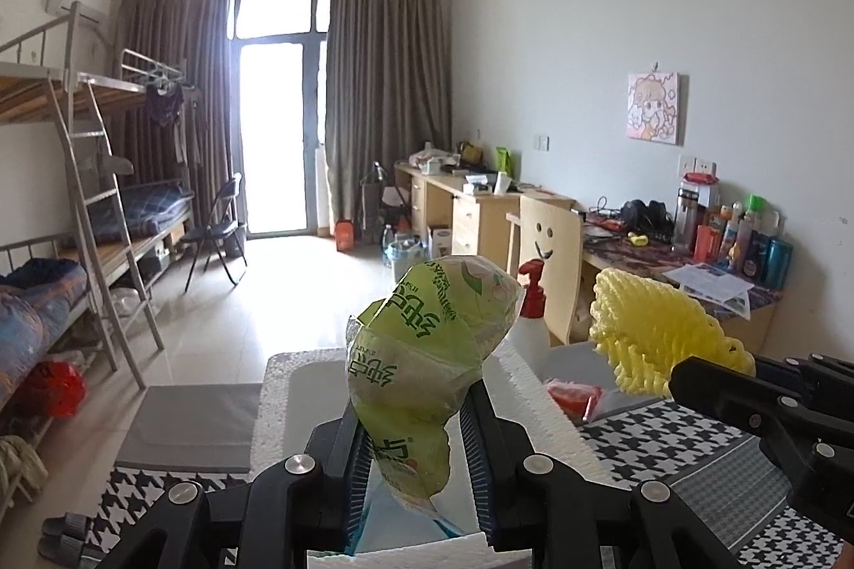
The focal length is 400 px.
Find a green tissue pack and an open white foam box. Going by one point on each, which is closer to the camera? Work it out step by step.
Green tissue pack: pixel (424, 355), depth ≈ 9.9 cm
Open white foam box: pixel (287, 406), depth ≈ 21.3 cm
Compare the depths: 9.9 < 21.3
Closer to the camera: green tissue pack
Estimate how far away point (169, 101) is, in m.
2.132
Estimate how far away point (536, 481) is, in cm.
7.3
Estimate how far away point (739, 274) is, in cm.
92.1
